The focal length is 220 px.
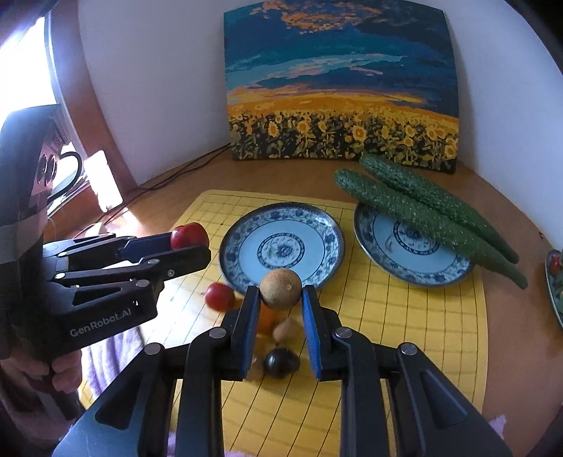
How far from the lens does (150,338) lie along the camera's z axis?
0.648 ft

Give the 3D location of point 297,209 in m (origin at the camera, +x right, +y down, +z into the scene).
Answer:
(0.020, -0.037, 0.294)

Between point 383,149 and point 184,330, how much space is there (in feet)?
1.428

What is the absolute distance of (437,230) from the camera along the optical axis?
7.55 inches

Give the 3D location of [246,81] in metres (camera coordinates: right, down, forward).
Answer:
(-0.074, -0.323, 0.364)

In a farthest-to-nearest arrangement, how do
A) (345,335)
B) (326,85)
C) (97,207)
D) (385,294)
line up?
(97,207) → (326,85) → (385,294) → (345,335)

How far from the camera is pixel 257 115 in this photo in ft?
1.309

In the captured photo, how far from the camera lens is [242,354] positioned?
0.067m

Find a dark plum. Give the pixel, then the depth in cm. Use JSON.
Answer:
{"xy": [280, 362], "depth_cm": 15.2}

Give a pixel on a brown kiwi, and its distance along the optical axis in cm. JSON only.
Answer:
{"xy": [280, 288], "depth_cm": 10.8}

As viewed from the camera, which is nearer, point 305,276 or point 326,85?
point 305,276

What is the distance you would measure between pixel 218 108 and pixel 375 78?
0.372 meters

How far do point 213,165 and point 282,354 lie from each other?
0.443 m

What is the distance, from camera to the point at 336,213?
0.959 feet

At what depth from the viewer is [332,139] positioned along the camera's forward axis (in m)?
0.383

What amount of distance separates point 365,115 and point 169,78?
451mm

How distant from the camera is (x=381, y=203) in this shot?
234 millimetres

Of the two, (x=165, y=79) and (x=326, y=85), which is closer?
(x=326, y=85)

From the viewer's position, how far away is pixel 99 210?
0.425 metres
